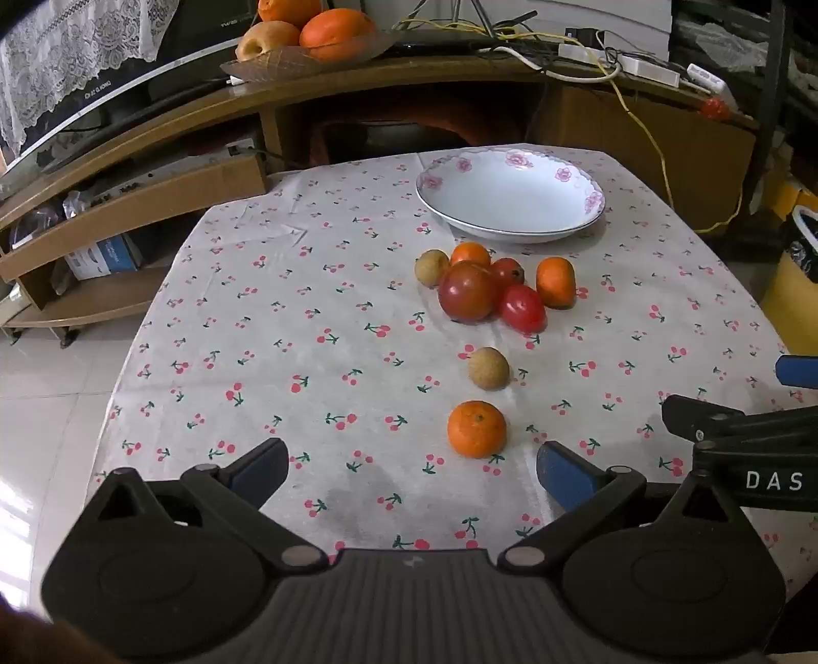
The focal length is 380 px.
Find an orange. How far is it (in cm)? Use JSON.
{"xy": [475, 427], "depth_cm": 19.1}
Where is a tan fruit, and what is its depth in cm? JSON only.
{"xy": [490, 372], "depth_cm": 22.0}
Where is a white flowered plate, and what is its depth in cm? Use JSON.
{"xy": [506, 194], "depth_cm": 36.7}
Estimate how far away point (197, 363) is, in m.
0.259
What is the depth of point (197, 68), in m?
0.485
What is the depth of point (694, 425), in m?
0.132
